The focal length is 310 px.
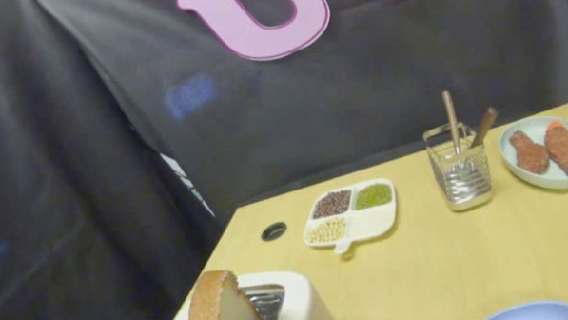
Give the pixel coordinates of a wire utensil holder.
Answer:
(460, 169)

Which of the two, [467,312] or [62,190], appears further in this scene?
[62,190]

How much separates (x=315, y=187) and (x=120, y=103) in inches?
23.11

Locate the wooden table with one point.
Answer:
(447, 270)

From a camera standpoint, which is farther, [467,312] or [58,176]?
[58,176]

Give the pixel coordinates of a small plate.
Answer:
[548, 153]

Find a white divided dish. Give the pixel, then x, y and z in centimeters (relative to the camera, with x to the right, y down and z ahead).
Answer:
(353, 213), at (11.8, 9.7, 50.4)

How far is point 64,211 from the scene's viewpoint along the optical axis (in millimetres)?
511

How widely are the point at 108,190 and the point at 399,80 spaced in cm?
74.4

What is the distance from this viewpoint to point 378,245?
43.2cm

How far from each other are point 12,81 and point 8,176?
285 mm

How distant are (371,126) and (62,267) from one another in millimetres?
759

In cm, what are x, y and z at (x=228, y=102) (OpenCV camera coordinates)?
(-13.0, -16.7, 75.8)

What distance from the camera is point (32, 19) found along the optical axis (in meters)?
0.585

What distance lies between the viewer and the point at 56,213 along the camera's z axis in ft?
1.613

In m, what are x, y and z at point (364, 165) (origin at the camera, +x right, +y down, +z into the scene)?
(0.190, 0.008, 0.718)

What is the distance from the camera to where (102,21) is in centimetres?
67.8

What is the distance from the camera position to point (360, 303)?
0.346m

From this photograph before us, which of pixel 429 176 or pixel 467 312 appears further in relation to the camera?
pixel 429 176

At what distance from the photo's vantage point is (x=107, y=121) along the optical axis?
71.8 cm

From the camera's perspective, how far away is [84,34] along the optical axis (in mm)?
693
